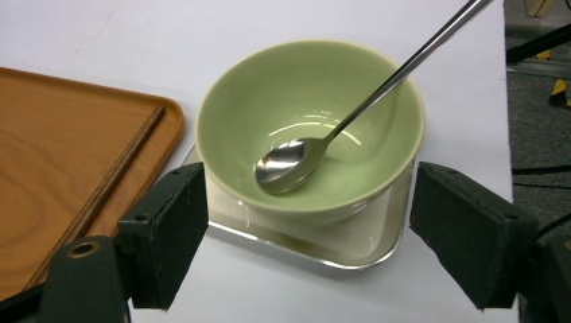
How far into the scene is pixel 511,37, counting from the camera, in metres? 1.131
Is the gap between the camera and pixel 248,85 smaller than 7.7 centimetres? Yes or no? no
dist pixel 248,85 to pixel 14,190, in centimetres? 21.1
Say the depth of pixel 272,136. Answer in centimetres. 21.4
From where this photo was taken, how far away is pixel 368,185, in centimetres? 17.9
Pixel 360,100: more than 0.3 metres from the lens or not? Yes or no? no
